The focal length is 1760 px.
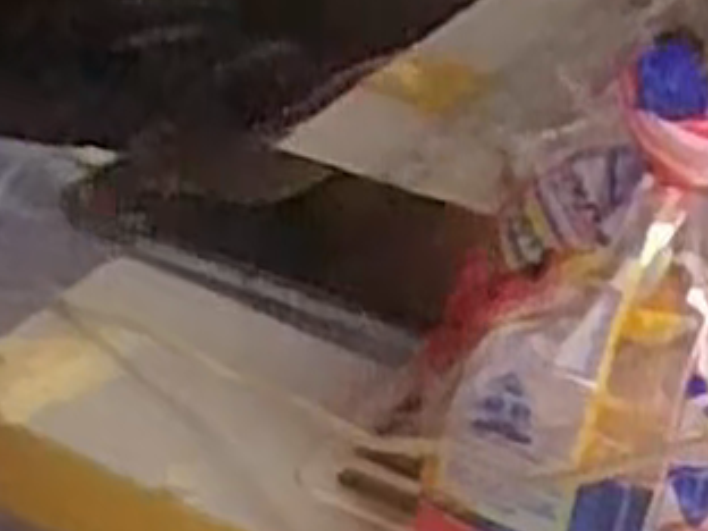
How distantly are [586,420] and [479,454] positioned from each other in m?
0.030

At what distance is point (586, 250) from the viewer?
475mm

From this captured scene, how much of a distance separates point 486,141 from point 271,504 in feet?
0.733

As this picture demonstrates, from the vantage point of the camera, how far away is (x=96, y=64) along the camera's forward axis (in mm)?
1071

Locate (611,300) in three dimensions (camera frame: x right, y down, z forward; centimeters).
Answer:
(6.4, 0.9, 44.1)

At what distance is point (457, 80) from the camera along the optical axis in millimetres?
731

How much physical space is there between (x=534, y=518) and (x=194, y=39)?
0.621 metres

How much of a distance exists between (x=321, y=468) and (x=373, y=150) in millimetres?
197

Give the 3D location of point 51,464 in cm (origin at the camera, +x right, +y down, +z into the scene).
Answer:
(-8.9, 5.8, 51.6)

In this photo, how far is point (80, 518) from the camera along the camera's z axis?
519 millimetres

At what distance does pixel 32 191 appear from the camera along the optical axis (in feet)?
3.146

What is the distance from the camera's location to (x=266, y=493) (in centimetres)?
50.8

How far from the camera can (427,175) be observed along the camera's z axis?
649 mm

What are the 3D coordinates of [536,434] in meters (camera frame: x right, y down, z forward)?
(0.046, 0.043, 0.455)

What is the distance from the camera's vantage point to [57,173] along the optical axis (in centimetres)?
95.9

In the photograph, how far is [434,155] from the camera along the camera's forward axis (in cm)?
67.2

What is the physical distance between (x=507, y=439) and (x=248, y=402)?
0.101 metres
